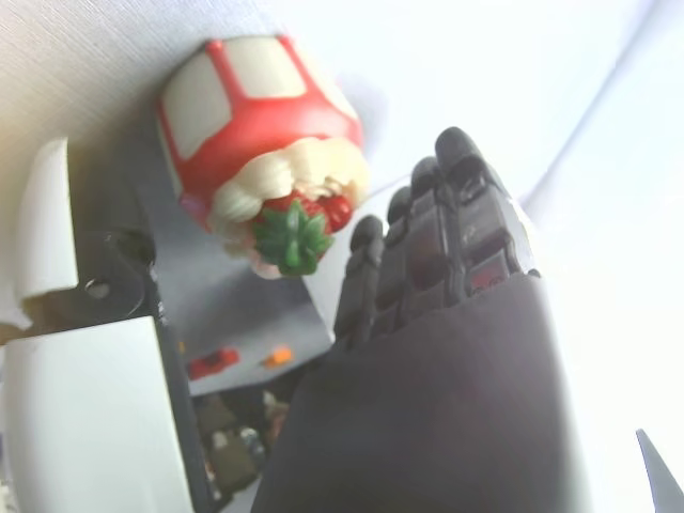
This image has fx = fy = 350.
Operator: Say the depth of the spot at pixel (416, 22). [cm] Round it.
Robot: 14 cm.
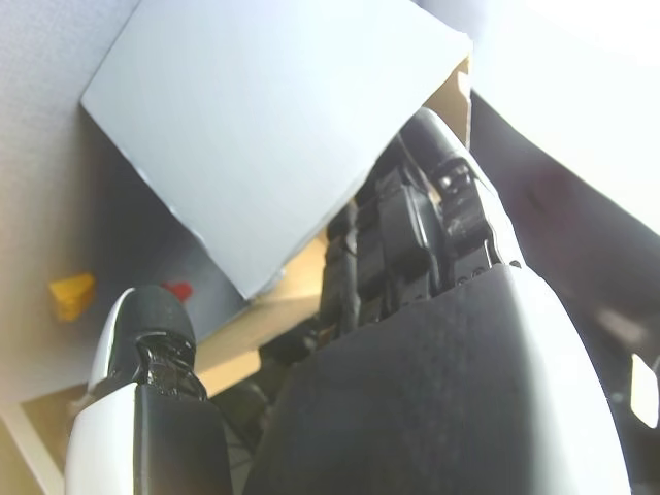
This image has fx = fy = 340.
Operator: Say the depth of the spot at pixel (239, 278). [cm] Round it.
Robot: 16 cm.
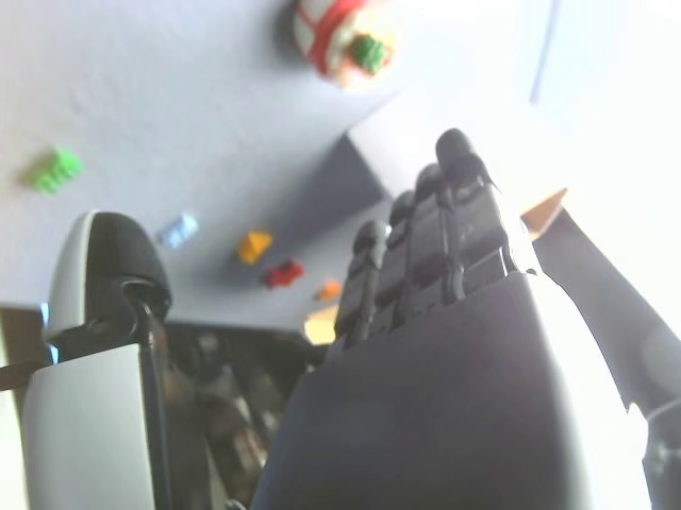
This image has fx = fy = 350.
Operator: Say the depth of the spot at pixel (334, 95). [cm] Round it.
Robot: 31 cm.
